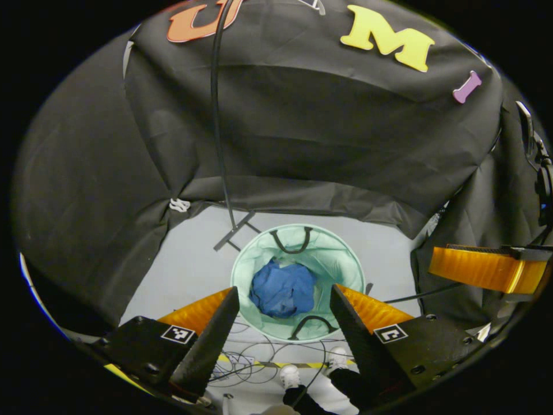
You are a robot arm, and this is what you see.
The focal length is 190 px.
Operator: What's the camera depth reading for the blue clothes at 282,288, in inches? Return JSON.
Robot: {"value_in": 20.4}
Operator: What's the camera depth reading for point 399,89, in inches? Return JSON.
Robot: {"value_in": 14.5}
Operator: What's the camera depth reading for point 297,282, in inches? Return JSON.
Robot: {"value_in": 21.4}
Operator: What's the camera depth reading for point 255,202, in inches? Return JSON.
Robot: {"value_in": 42.2}
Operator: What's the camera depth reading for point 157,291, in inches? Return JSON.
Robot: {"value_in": 29.4}
